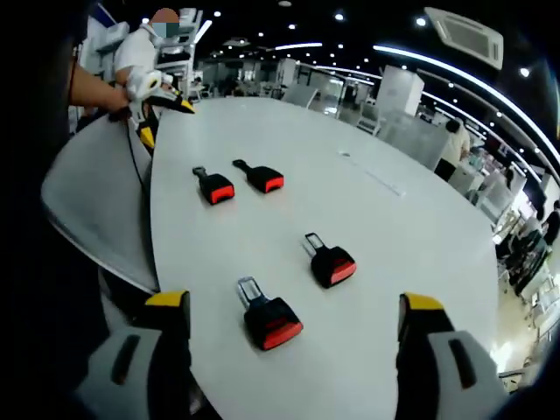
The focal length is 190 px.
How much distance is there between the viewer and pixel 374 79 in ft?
13.94

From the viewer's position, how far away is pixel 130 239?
0.20 m

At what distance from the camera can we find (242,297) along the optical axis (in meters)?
0.20

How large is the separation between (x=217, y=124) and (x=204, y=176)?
1.611 feet

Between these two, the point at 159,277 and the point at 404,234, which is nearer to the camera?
the point at 159,277

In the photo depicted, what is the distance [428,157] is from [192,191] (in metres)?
1.11

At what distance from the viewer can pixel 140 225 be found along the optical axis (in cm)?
25.5

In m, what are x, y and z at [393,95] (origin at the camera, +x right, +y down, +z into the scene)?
(2.770, -3.064, 3.485)

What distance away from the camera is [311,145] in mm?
616

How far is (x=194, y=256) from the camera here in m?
0.23

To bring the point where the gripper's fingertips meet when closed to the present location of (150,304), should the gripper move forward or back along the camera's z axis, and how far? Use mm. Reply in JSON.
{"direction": "back", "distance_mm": 68}

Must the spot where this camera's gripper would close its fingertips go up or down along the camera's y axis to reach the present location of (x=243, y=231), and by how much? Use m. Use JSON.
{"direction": "up", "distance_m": 0.035}

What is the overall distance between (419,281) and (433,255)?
0.10 metres

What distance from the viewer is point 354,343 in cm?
16.7

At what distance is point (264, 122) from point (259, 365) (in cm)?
85.3

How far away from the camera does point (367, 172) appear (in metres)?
0.53

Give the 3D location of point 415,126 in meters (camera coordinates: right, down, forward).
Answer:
(0.771, -0.524, 0.820)

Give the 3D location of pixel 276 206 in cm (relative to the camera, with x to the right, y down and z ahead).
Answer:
(-1.9, -1.2, 33.0)

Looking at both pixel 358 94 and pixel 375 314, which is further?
pixel 358 94

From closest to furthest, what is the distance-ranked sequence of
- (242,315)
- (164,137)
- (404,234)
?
(242,315), (404,234), (164,137)

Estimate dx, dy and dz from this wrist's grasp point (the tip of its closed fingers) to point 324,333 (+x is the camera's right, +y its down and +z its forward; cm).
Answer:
(3.9, 7.4, 5.0)

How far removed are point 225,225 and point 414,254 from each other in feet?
1.14

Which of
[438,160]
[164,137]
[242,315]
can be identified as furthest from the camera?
[438,160]

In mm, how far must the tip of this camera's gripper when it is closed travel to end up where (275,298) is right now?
69

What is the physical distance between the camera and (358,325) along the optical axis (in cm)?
18.5

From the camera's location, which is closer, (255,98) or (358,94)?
(255,98)

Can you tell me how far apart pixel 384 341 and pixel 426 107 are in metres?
6.38
